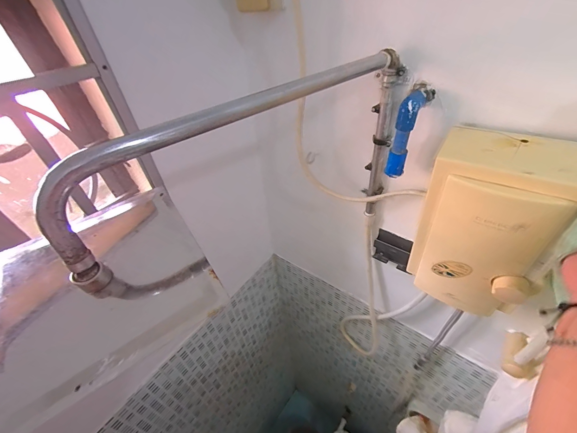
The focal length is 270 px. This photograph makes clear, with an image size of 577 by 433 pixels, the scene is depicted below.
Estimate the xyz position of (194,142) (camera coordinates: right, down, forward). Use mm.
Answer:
(-189, -148, 536)

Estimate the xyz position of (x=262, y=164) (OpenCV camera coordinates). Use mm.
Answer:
(-72, -141, 728)

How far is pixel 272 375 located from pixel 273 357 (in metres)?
0.166

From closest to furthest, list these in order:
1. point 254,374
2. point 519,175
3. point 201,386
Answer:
point 519,175 < point 201,386 < point 254,374

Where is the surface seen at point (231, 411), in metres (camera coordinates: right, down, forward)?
(-0.252, 0.864, 1.184)

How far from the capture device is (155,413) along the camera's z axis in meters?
0.762

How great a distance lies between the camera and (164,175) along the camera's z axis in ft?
1.794

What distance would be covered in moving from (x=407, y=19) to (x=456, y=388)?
2.996 feet

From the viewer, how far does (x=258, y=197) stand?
2.625 ft

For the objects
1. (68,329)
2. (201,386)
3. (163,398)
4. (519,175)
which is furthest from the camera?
(201,386)

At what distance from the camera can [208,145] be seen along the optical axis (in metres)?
0.577

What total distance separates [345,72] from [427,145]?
0.200 meters

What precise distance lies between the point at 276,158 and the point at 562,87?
53.6 cm

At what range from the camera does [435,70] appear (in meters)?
0.379

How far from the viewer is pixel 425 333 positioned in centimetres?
70.2

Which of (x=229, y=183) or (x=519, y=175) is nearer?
(x=519, y=175)

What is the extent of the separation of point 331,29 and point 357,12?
0.142 ft

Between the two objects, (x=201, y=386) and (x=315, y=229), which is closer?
(x=315, y=229)

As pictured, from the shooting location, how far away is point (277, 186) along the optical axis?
790 mm

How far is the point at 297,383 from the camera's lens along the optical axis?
1799mm

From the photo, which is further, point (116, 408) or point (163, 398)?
point (163, 398)

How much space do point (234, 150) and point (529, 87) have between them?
53.2 centimetres

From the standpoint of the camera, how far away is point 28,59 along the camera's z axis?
37.5 cm
